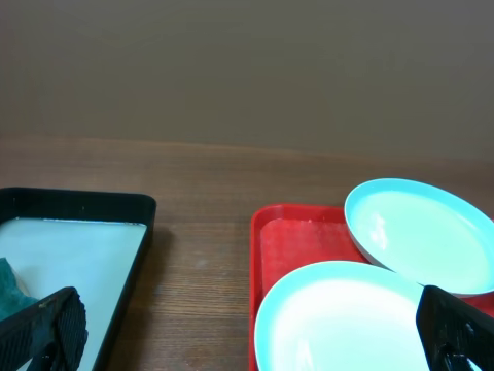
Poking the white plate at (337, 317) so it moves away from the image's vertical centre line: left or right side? left
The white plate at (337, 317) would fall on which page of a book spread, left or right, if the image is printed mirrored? left
